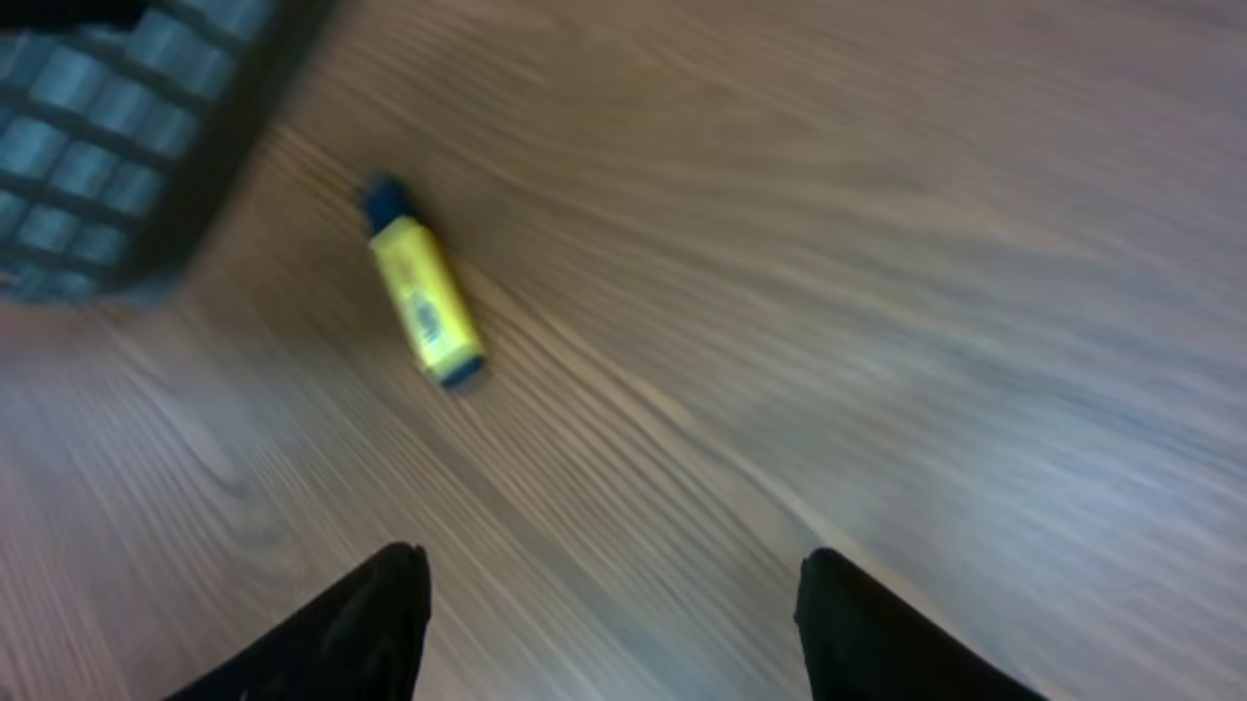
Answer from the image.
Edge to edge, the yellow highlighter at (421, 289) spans 2.9 cm.
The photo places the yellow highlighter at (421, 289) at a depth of 28.3 cm.
